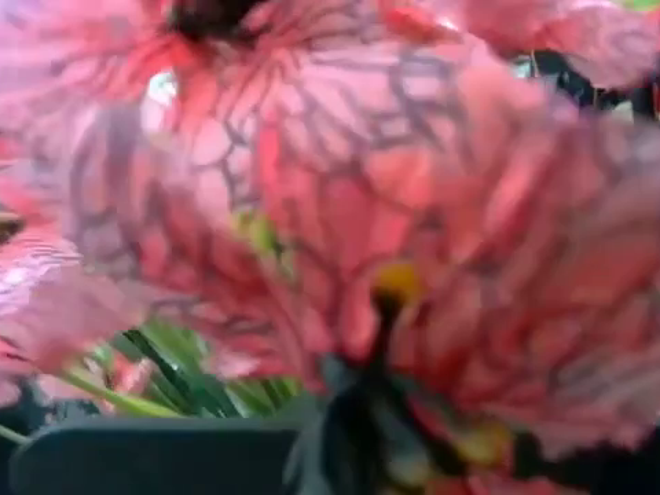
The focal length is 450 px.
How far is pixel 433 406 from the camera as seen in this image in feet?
0.183

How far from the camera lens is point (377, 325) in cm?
5.8

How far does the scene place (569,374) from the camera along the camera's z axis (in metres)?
0.052

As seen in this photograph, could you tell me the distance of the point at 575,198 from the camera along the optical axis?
0.050 meters
